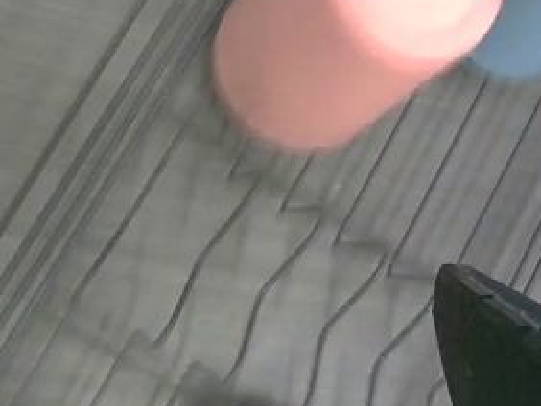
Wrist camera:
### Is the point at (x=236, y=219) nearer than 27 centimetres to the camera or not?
Nope

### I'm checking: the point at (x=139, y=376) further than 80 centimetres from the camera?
Nope

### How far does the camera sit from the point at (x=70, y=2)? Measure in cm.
About 36.6 centimetres.

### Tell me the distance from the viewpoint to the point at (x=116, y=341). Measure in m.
0.359 metres or so.

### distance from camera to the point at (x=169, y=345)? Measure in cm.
Looks like 36.5 centimetres.

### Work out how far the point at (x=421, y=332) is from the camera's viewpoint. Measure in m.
0.396 metres or so.

